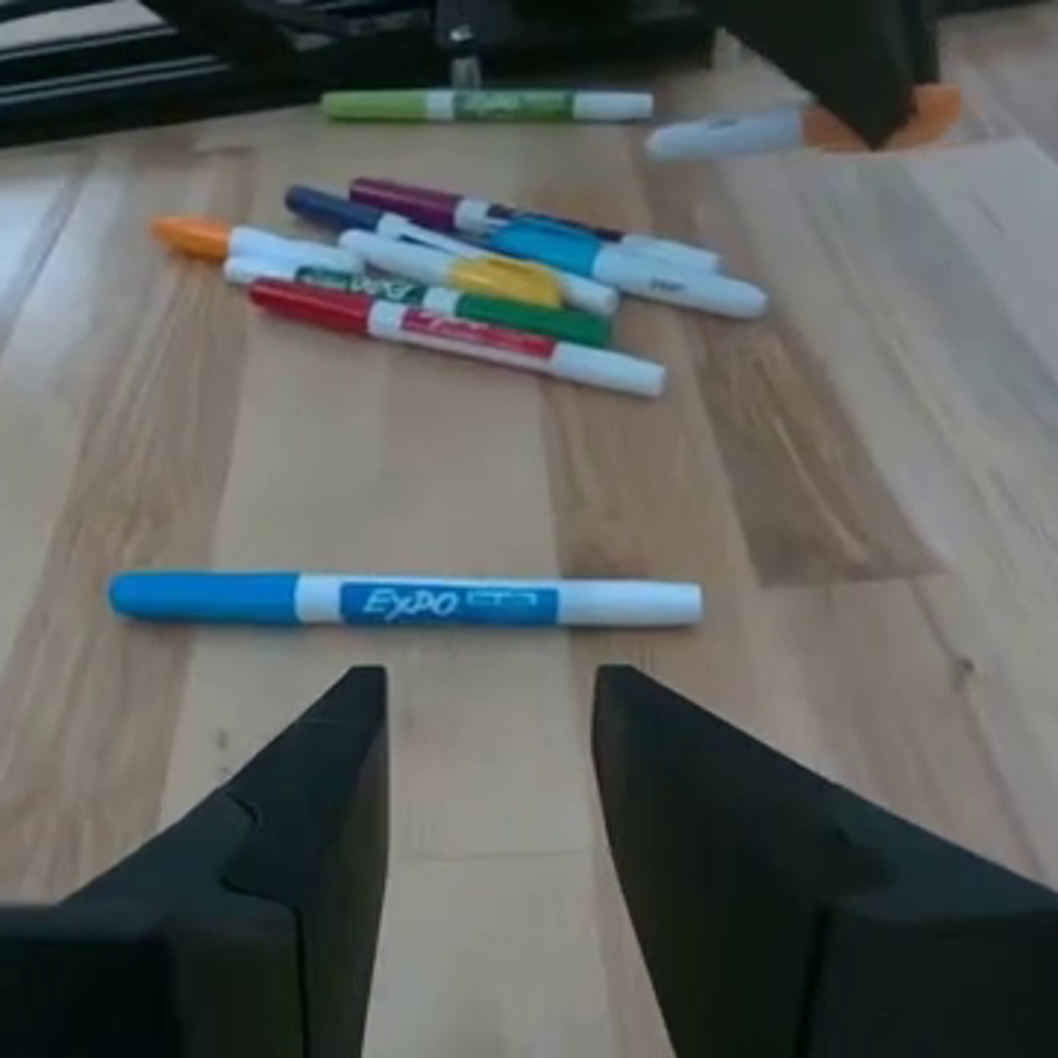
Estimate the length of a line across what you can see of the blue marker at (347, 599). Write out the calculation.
Actual size ~ 13.5 cm
Opposite edges: (110, 596), (700, 605)
Apparent size = sqrt((700 - 110)**2 + (605 - 596)**2) = 590 px
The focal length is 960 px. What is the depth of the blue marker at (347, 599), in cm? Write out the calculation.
Depth = focal length * actual size / apparent size = 960 * 13.5 / 590 = 22.0 cm
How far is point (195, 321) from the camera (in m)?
0.32
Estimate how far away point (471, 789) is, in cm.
19.1
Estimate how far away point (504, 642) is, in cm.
21.3
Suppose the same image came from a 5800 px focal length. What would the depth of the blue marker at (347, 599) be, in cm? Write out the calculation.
Depth = focal length * actual size / apparent size = 5800 * 13.5 / 590 = 132.7 cm
